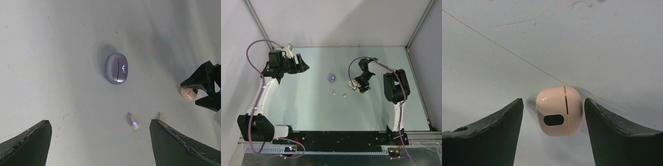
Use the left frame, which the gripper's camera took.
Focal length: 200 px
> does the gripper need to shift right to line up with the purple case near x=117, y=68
Yes.
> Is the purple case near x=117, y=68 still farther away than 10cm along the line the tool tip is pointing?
Yes.
